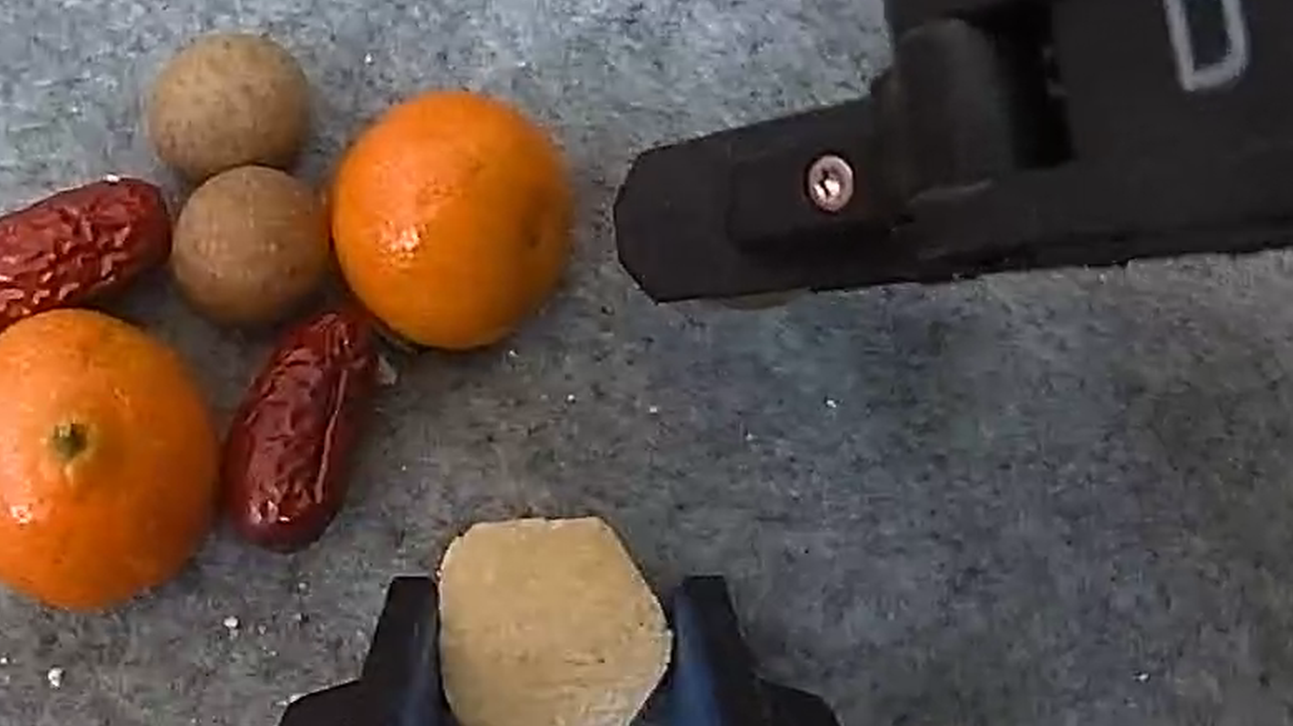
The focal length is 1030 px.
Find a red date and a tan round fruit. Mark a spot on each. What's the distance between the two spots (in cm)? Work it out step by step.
Red date: pixel (304, 412), depth ≈ 12.1 cm
Tan round fruit: pixel (250, 248), depth ≈ 12.5 cm
Offset across the image ≈ 2.2 cm
Depth offset = 12.5 - 12.1 = 0.4 cm
Distance = √(offset across the image² + depth offset²) = √(2.2² + 0.4²) = 2.2 cm
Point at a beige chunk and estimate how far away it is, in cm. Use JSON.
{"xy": [554, 637], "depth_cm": 11.0}
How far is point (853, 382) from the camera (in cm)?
14.6
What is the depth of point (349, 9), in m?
0.15
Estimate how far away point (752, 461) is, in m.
0.14
